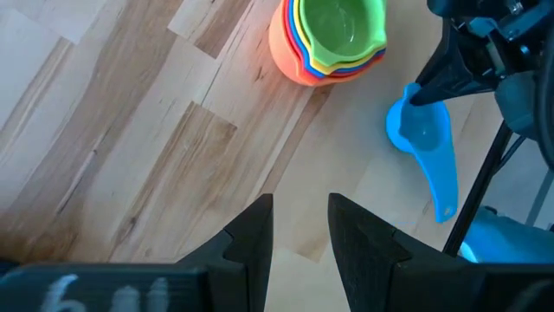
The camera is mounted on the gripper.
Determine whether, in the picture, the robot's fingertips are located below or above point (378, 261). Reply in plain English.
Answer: The robot's fingertips appear above point (378, 261) in the picture.
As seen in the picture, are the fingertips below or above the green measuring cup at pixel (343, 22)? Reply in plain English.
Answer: In the picture, the fingertips are below the green measuring cup at pixel (343, 22).
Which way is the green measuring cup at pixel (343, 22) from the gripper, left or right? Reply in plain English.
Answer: Right!
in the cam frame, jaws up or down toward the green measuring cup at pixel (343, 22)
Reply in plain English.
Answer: The gripper should go up.
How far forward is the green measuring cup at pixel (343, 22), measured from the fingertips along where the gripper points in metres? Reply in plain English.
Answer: About 0.148 meters.
